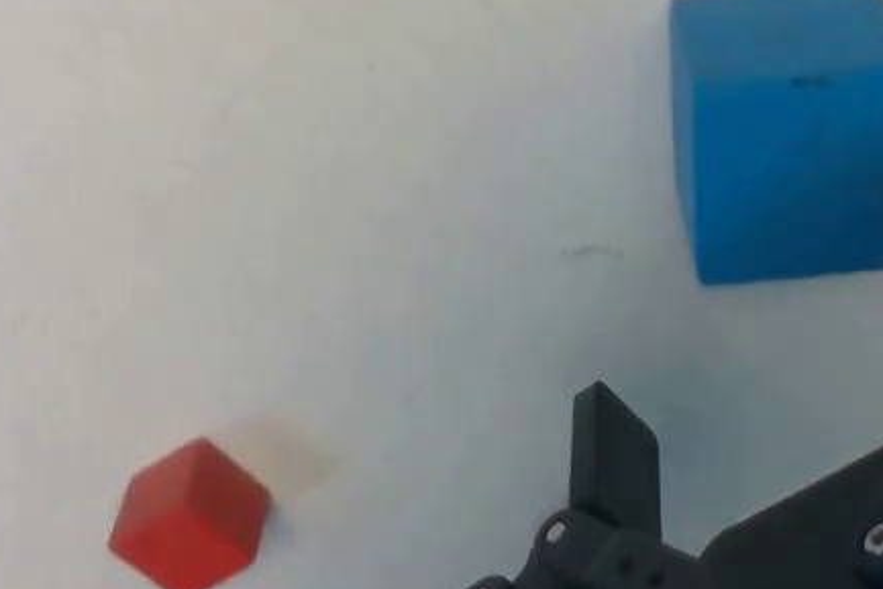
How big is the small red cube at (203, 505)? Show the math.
Real size ≈ 3.9 cm
Endpoints: (147, 574), (238, 464)
Size in the image = √((238 − 147)² + (574 − 464)²) = 143 px
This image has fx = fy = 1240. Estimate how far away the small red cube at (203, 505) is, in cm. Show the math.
Depth = focal length × real size / size in the image = 1240 × 3.9 / 143 = 33.8 cm
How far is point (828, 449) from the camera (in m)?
0.384
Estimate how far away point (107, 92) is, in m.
0.293
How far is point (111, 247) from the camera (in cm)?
31.8
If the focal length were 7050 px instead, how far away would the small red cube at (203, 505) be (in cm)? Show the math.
Depth = focal length × real size / size in the image = 7050 × 3.9 / 143 = 192.3 cm
